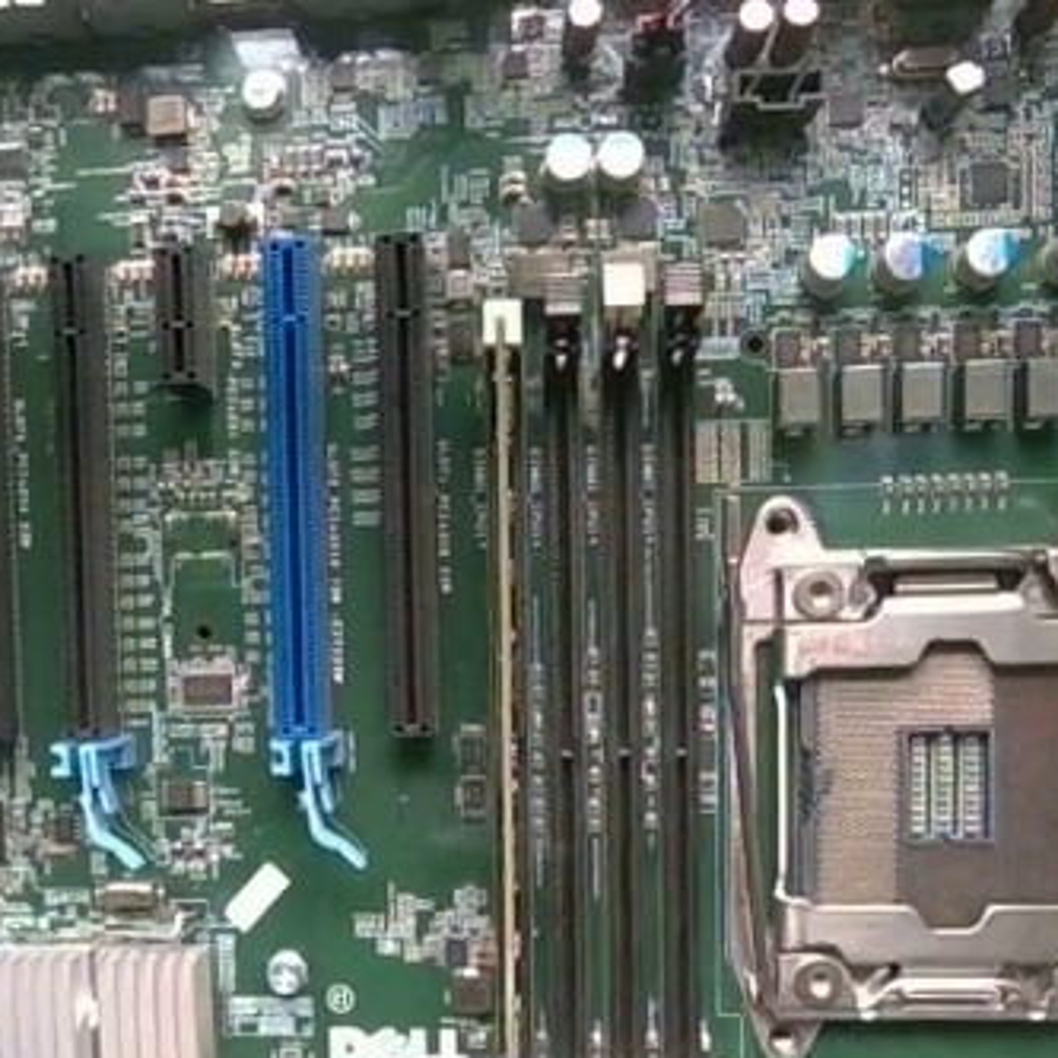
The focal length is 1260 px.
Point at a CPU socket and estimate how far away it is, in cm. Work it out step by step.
Position in the image: (961, 741)
Edge pixels: (953, 551), (953, 1021)
Span in the image = 1021 − 551 = 470 px
Physical span ≈ 8.3 cm
Distance = focal length × physical span / span in the image = 1260 × 8.3 / 470 = 22.3 cm
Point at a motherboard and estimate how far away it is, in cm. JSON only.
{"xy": [551, 478], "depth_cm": 22.5}
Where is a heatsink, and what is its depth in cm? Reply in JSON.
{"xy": [90, 1034], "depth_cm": 23.7}
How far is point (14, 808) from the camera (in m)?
0.244
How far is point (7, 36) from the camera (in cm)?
23.2
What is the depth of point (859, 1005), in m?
0.223
